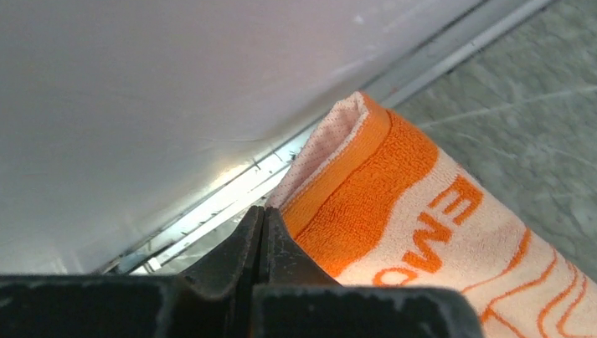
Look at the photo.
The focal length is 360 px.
Seen from the camera, the spot at column 474, row 21 lies at a depth of 30.2 centimeters.
The spot at column 257, row 209 appears at a camera distance of 13.5 centimeters.
Along the depth axis, the spot at column 535, row 243 lies beyond the spot at column 277, row 247 by 9.1 centimeters.
The camera is separated from the spot at column 480, row 156 by 28.4 centimeters.
Looking through the camera, the spot at column 546, row 255 is about 19.2 centimeters away.
The Euclidean distance from the spot at column 474, row 21 to the spot at column 546, row 255 measures 20.0 centimeters.
